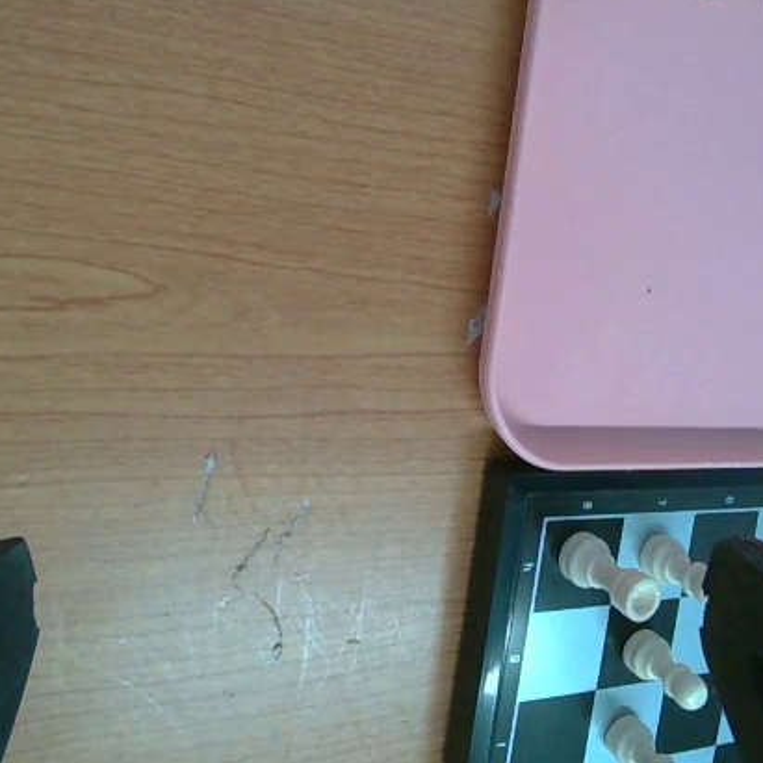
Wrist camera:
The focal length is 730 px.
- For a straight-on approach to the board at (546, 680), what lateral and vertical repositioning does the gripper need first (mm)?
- right by 60 mm; down by 139 mm
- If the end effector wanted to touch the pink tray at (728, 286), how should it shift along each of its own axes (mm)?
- right by 130 mm; down by 27 mm; forward by 172 mm
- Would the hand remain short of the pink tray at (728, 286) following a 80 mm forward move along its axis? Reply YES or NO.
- YES
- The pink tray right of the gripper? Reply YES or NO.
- YES
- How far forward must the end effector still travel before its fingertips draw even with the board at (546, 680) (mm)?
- approximately 98 mm
